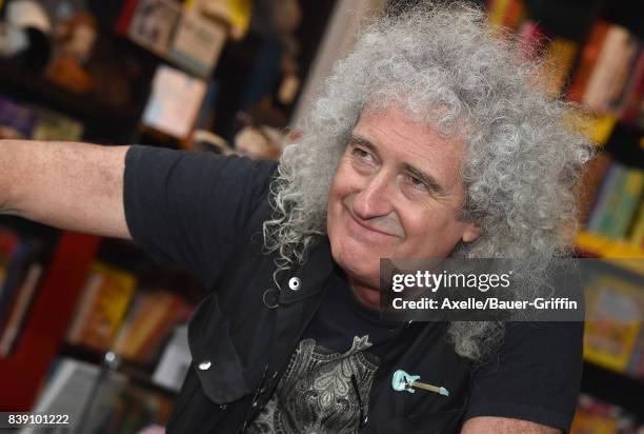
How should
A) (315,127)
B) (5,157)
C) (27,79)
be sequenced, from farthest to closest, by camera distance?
(27,79) → (315,127) → (5,157)

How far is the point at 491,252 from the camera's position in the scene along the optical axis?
1594 millimetres

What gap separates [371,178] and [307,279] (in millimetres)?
254

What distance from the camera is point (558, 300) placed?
60.6 inches

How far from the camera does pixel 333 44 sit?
332 centimetres

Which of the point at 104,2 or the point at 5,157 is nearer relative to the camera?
the point at 5,157

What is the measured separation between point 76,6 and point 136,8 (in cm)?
19

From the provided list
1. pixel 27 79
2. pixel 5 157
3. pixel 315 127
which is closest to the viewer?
pixel 5 157

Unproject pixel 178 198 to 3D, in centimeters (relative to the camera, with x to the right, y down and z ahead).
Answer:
(-26, -3, 150)

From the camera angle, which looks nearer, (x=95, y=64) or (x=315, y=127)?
(x=315, y=127)

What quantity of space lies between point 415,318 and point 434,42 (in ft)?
1.70

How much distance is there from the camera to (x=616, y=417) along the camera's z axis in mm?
3150

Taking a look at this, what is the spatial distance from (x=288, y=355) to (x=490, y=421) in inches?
15.0

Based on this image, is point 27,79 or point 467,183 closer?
point 467,183

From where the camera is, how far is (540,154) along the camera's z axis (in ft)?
5.00

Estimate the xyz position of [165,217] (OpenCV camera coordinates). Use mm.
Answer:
(-289, 1, 1506)

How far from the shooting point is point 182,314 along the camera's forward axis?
300 cm

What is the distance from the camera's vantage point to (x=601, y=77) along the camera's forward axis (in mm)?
3066

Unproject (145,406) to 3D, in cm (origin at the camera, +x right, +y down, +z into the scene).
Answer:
(-61, 65, 280)

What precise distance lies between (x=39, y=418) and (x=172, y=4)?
1498 millimetres

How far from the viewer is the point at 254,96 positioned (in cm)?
324

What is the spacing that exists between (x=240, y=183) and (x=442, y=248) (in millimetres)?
403

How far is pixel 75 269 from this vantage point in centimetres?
271
